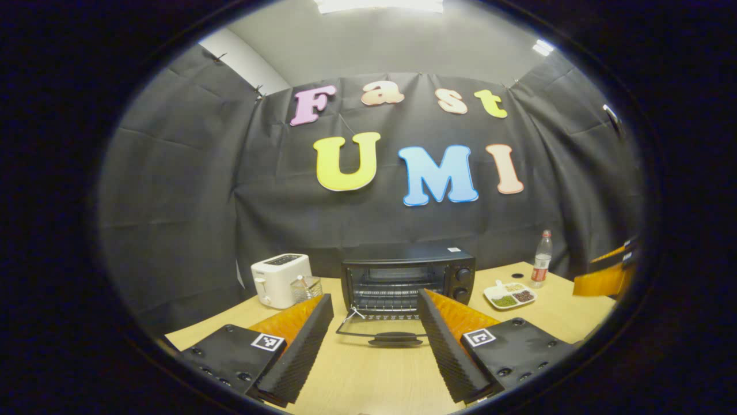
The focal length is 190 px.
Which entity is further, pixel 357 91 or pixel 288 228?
pixel 357 91

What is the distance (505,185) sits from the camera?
2.530 ft

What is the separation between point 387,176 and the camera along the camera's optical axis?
859 millimetres

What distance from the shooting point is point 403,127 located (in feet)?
2.897

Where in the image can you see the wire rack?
[384,293]

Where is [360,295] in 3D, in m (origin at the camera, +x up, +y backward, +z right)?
(-0.318, -0.549, -0.028)

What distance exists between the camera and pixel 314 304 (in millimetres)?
123

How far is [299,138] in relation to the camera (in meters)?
0.944

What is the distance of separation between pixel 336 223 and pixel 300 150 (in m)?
0.507

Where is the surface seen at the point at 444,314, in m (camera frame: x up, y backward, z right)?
(-0.078, -0.096, 0.051)

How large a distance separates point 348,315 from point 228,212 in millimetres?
844

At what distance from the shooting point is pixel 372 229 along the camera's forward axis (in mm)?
849

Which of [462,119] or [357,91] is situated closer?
[462,119]

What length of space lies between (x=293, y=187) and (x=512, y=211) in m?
1.154

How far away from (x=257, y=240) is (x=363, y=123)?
3.081 ft

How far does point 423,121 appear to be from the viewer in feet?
2.862

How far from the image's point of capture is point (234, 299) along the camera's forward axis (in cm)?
68.7

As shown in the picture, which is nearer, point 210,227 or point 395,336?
point 395,336
